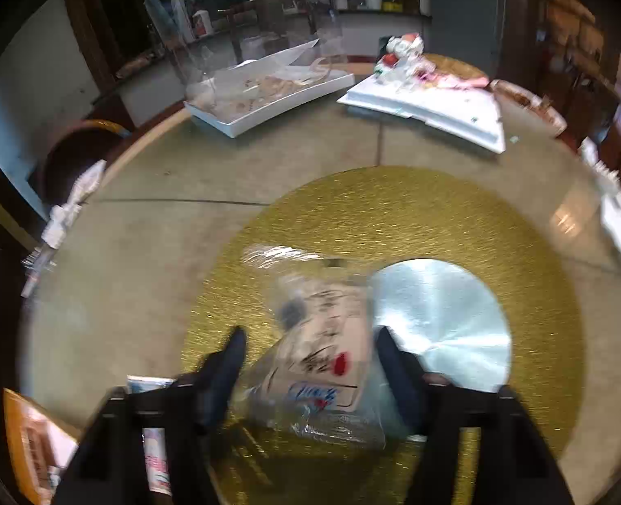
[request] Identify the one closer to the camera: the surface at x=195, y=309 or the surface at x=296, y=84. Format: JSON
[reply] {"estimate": "surface at x=195, y=309"}
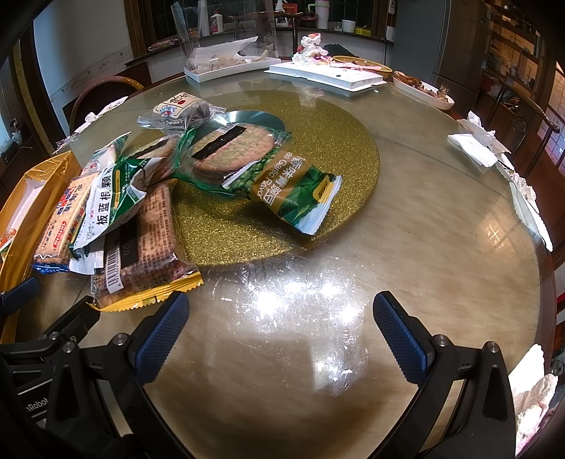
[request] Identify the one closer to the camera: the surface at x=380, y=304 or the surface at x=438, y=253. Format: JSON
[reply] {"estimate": "surface at x=380, y=304"}
